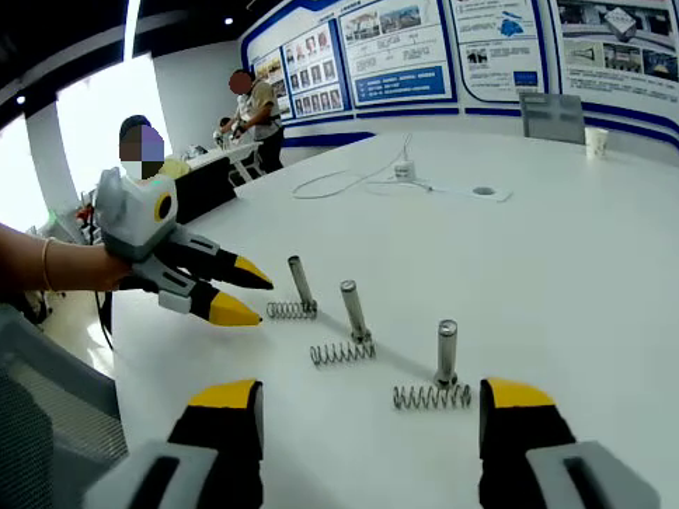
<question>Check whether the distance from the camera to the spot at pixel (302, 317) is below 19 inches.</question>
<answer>Yes</answer>
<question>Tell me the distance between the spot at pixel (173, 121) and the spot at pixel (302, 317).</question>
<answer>The distance is about 185.6 inches.</answer>
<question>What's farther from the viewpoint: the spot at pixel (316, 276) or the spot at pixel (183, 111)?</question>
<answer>The spot at pixel (183, 111) is the farther one.</answer>
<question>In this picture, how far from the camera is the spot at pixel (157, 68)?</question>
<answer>125.3 inches.</answer>
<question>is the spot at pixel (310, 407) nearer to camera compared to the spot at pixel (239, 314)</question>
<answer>Yes</answer>
